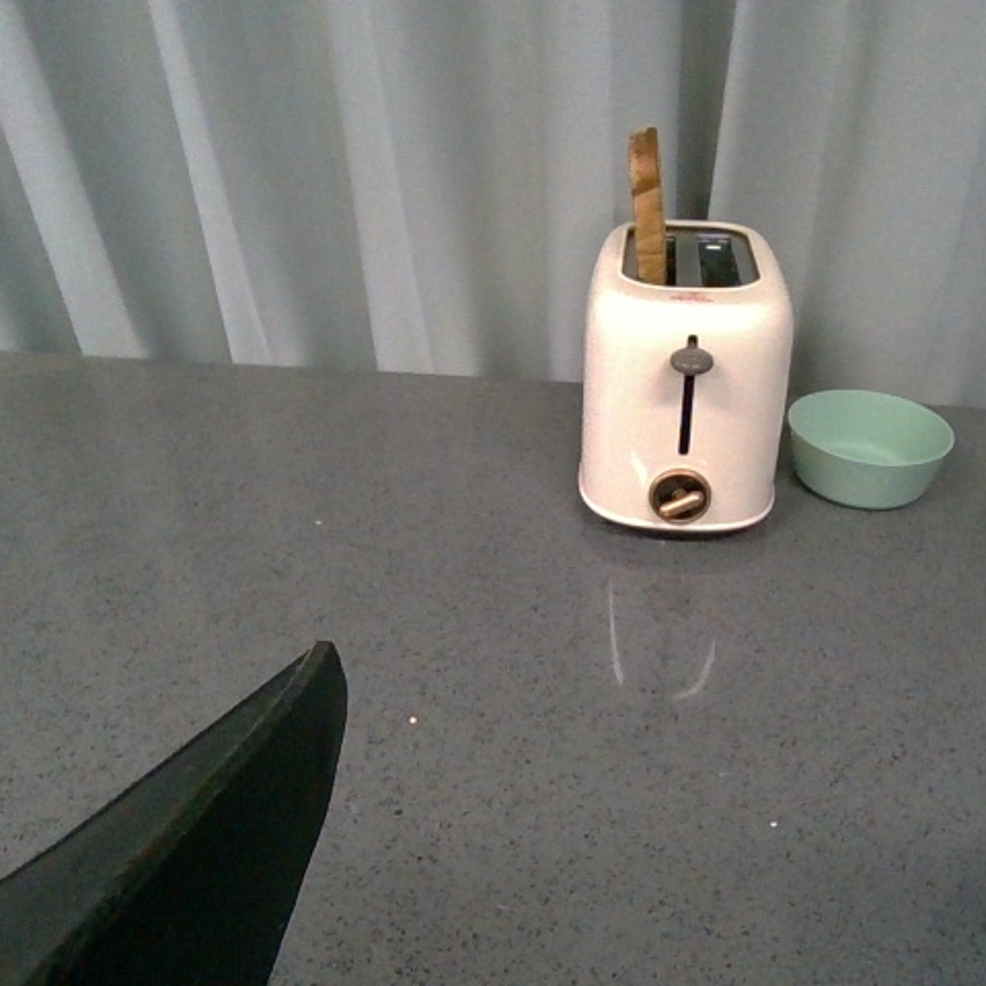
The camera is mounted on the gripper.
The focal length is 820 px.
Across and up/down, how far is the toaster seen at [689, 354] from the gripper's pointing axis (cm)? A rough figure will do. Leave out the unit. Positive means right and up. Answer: 5, -9
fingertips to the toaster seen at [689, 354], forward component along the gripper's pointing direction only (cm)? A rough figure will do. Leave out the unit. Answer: 36
